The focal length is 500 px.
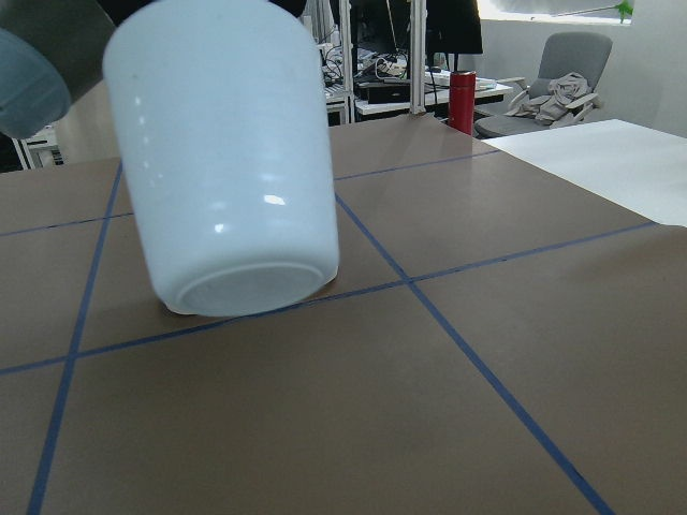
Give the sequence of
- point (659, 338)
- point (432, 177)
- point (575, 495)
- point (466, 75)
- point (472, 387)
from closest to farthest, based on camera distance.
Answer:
point (575, 495) → point (472, 387) → point (659, 338) → point (432, 177) → point (466, 75)

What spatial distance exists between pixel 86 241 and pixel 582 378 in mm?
731

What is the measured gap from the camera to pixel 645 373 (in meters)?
0.464

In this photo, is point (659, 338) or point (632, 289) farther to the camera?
point (632, 289)

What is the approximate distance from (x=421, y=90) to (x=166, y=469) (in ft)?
3.868

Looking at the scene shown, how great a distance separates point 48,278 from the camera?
69.7 centimetres

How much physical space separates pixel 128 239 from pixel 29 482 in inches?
17.95

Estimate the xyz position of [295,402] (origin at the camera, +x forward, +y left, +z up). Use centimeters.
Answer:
(46.0, 4.6, -13.6)

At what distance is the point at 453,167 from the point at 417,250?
0.354 m

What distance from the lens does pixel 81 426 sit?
451 mm

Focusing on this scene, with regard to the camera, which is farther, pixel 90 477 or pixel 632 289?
pixel 632 289

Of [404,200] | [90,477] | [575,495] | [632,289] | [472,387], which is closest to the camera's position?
[575,495]

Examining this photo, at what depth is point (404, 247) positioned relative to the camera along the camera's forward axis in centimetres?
71.2

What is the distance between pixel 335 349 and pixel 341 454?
0.135 meters

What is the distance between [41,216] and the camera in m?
0.904

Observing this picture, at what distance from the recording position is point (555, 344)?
0.507 m

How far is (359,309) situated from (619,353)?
0.274m

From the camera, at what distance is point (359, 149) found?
1.144 meters

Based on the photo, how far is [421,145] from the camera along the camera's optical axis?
3.732 feet

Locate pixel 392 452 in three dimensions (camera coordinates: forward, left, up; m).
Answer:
(0.405, -0.039, -0.161)

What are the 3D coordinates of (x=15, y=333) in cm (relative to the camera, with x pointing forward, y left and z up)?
(58.6, 39.0, -9.2)

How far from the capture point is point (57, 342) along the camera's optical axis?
0.564 metres

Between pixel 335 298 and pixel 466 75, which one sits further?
pixel 466 75
